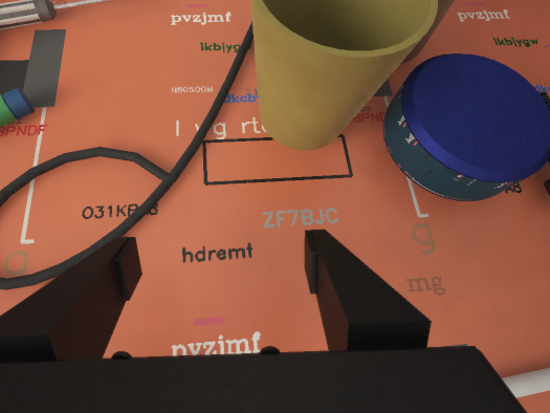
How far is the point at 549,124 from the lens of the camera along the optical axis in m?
0.203

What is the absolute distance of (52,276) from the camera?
171 millimetres

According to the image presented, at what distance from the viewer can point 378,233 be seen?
205mm

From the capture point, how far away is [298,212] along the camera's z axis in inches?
8.02

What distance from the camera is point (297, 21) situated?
19.5 cm

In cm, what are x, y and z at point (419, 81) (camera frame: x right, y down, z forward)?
(8.0, -7.0, 20.3)

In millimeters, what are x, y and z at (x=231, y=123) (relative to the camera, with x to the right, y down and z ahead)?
(-27, -52, 219)

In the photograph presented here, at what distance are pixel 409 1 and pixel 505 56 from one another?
5.95 inches

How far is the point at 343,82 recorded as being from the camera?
0.147 m

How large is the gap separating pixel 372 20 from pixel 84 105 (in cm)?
17.2

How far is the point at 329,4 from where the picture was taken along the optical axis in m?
0.188

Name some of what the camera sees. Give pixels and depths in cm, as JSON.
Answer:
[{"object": "cup", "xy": [337, 14], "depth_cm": 19.2}, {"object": "can", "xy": [467, 127], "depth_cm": 19.5}, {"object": "screwdriver", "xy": [35, 11], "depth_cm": 21.8}, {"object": "pen", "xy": [547, 378], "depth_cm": 18.1}]

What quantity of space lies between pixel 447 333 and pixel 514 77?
149 mm

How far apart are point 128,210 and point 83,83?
0.305 ft

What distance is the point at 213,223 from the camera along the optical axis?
195mm
